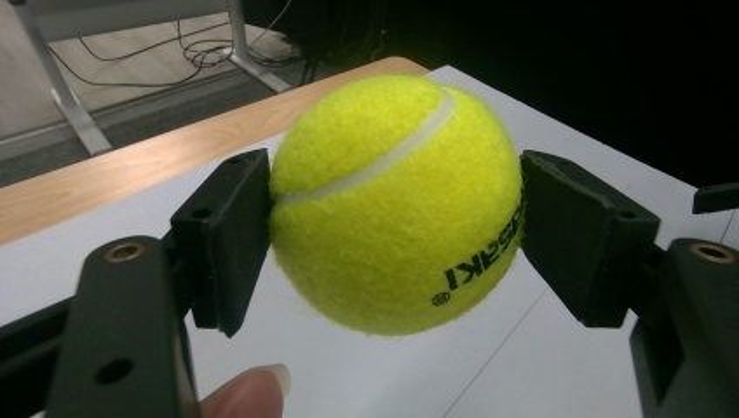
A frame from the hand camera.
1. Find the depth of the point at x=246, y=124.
~46.2 centimetres
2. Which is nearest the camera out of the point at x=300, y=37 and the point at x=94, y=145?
the point at x=94, y=145
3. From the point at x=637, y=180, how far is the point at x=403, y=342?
~35.7 centimetres
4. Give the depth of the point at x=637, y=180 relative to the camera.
~43.3 centimetres
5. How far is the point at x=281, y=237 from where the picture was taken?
~8.4 centimetres
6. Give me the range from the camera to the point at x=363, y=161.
~7.0 centimetres
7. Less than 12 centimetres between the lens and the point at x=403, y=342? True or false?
false
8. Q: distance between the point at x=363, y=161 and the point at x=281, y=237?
~2.8 centimetres
